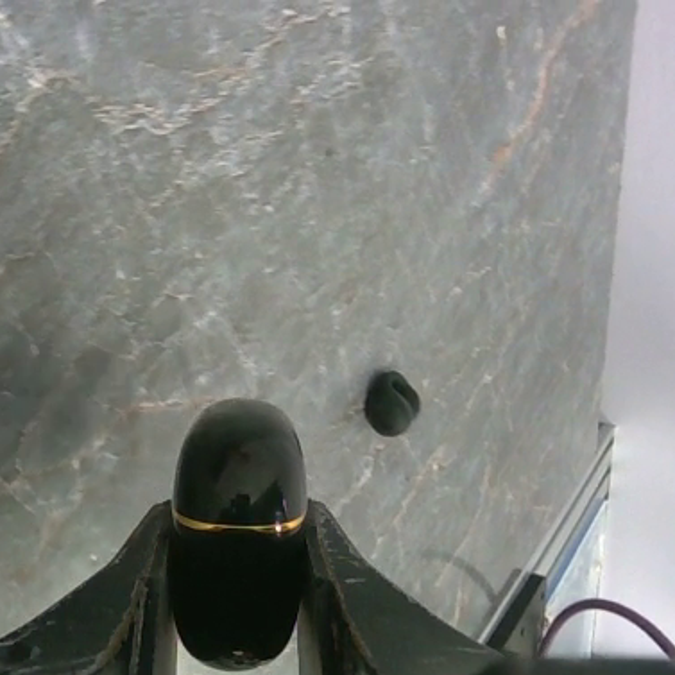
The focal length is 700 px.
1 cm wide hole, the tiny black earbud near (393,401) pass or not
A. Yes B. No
B
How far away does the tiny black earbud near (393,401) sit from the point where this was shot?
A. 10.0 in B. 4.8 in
A
